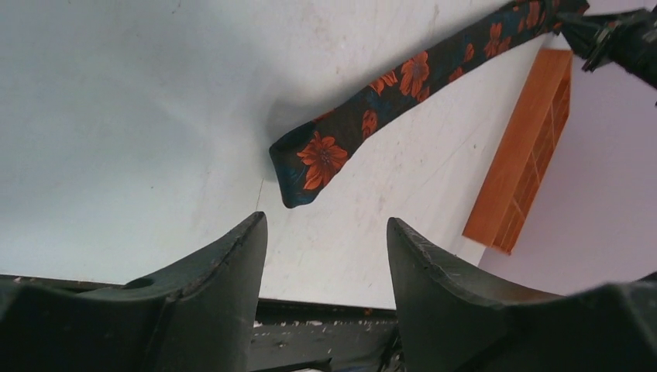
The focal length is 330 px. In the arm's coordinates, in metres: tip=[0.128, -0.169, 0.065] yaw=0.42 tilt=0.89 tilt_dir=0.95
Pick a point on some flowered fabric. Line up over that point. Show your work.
Flowered fabric: at (311, 153)
Spot straight below the gripper: (241, 181)
Gap right in the image ~ 0.035 m
Gap up in the image ~ 0.013 m
Image right, in the arm's axes = (cos(yaw), sin(yaw)) = (cos(0.42), sin(0.42)) = (0.913, 0.408)
Image up, in the arm's axes = (-sin(yaw), cos(yaw)) = (-0.408, 0.913)
Move = gap right * image right + gap up * image up = 0.035 * (0.913, 0.408) + 0.013 * (-0.408, 0.913) = (0.027, 0.026) m
Goal = tip + move = (0.128, -0.169) + (0.027, 0.026) = (0.155, -0.143) m
Length of the move = sqrt(0.027**2 + 0.026**2) = 0.037 m
Lined up already (within 0.02 m)? 0.037 >= 0.02, so no
